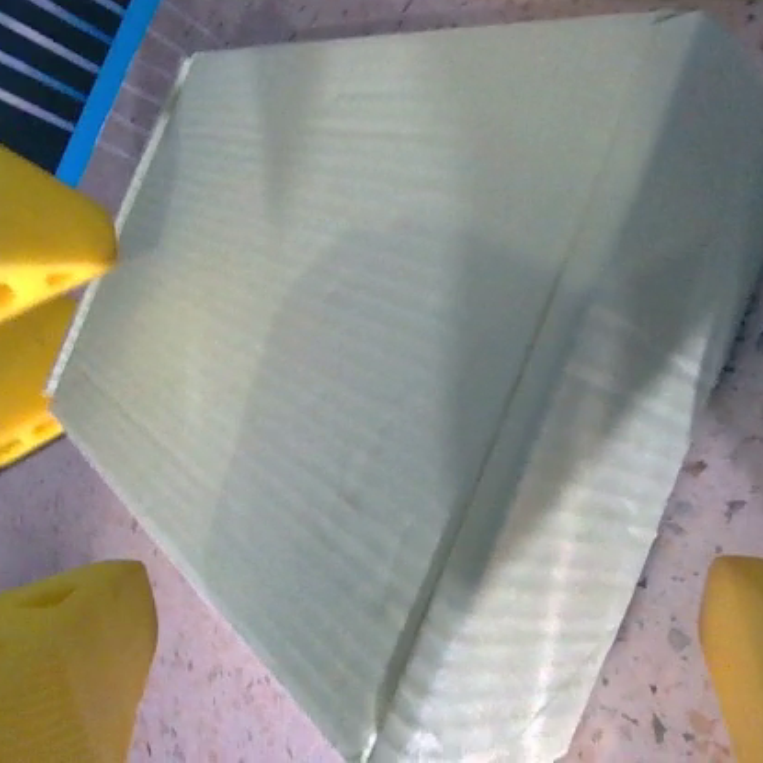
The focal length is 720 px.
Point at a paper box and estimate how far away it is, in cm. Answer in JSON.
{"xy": [379, 359], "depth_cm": 10.3}
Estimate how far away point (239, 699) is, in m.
0.167
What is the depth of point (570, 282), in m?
0.085
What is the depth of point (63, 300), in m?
0.212
